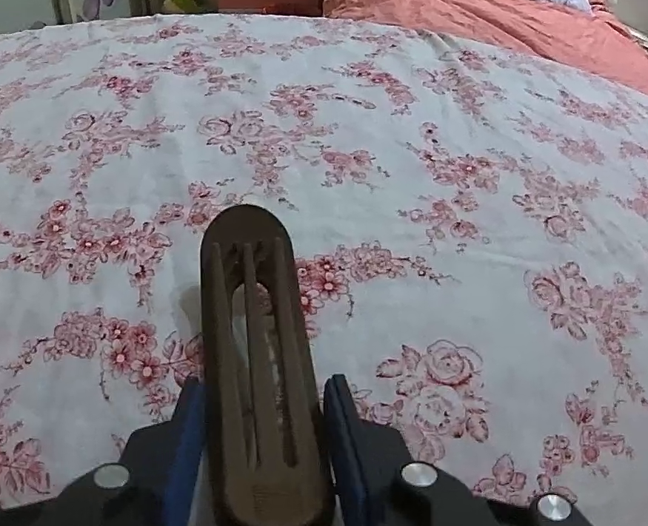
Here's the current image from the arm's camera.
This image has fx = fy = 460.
the brown slotted case at pixel x=263, y=385 camera range: 11.5cm
point x=417, y=194 camera range: 19.9cm
point x=144, y=287 camera range: 15.0cm
point x=129, y=44 camera range: 29.5cm
